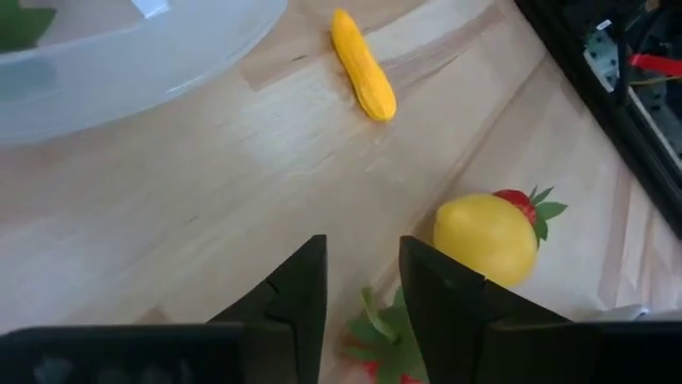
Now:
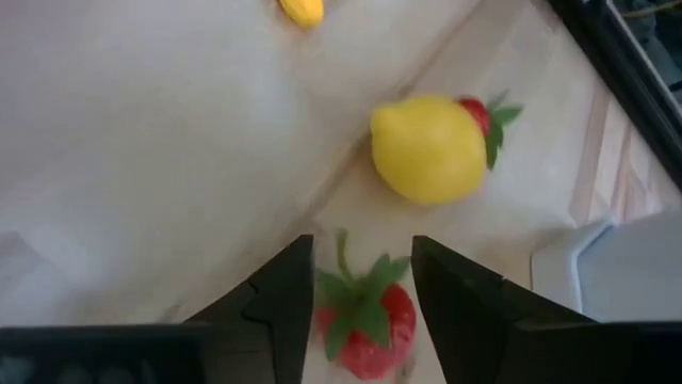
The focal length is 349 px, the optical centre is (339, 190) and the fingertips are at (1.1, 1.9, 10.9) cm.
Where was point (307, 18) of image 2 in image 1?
[383, 117]
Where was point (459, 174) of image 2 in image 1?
[514, 267]
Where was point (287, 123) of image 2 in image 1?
[363, 207]
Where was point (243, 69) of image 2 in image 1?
[329, 160]
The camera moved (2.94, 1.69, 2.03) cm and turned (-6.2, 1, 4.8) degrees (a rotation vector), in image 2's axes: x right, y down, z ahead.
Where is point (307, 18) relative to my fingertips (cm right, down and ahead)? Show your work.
Same point in image 1: (383, 117)
Lens distortion: small
Corrected for the turn = (383, 117) rotated by (6.2, -1, -4.8) degrees = (370, 73)
Disparity in x = 370 - 307 = 63 px
Pixels from centre = 370 - 339 = 31 px
Depth = (focal length · move right - pixels from centre · move ahead) / disparity = (349 · 2.94 - 31 · 2.03) / 63 = (1026.06 - 62.93) / 63 = 963.13 / 63 = 15.3 cm
Right of the camera = (x - centre x) · depth / focal length = (307 - 339) · 15.3 / 349 = -1.4 cm
Down from the camera = (y - centre y) · depth / focal length = (18 - 190) · 15.3 / 349 = -7.5 cm
From the fingertips = (right, down, depth) - fingertips = (-1.4, -7.5, 15.3) - (1.1, 1.9, 10.9) = (-2.5, -9.4, 4.4) cm
Between the fingers? no
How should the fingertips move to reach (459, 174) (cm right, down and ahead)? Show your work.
Same point in image 1: (514, 267)
Lens distortion: small
Corrected for the turn = (514, 267) rotated by (6.2, -1, -4.8) degrees = (508, 214)
Disparity in x = 508 - 459 = 49 px
Pixels from centre = 508 - 339 = 169 px
Depth = (focal length · move right - pixels from centre · move ahead) / disparity = (349 · 2.94 - 169 · 2.03) / 49 = (1026.06 - 343.07) / 49 = 682.99 / 49 = 13.9 cm
Right of the camera = (x - centre x) · depth / focal length = (459 - 339) · 13.9 / 349 = 4.8 cm
Down from the camera = (y - centre y) · depth / focal length = (174 - 190) · 13.9 / 349 = -0.6 cm
From the fingertips = (right, down, depth) - fingertips = (4.8, -0.6, 13.9) - (1.1, 1.9, 10.9) = (3.7, -2.5, 3.0) cm
Between the fingers? no
